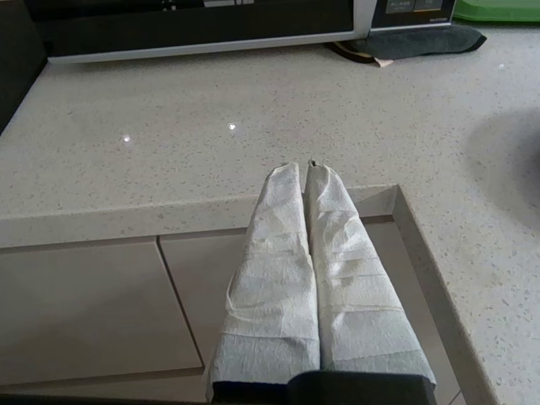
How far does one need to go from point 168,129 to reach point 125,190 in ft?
0.29

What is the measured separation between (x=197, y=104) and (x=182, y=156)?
0.09m

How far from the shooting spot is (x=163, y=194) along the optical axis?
339 millimetres

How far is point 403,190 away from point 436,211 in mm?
30

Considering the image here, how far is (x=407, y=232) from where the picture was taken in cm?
31.2

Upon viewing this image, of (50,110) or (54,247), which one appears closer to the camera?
(54,247)

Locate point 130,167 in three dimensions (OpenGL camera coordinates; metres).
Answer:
(-0.126, 0.031, -0.361)

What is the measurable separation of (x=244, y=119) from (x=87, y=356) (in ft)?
1.07

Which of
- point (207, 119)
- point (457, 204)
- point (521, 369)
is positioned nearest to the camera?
point (521, 369)

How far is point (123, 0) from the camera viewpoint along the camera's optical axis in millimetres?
418

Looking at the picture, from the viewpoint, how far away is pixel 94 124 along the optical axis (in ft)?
1.31

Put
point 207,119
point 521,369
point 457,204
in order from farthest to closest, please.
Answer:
point 207,119 > point 457,204 > point 521,369

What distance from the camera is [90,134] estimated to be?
390mm

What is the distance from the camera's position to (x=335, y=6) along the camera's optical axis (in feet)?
1.46

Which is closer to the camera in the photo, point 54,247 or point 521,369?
point 521,369

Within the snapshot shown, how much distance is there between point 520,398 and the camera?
0.22 metres

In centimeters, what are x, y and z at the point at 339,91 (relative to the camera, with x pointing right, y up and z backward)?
(7.4, 11.9, -43.8)

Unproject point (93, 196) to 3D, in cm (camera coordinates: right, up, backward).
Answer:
(-14.9, 0.5, -33.5)

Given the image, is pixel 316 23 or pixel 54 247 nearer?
pixel 54 247

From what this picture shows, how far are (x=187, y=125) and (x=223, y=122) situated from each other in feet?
0.12

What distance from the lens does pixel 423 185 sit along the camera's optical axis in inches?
12.82

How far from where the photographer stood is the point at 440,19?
0.47 meters

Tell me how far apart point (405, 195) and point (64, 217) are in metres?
0.27
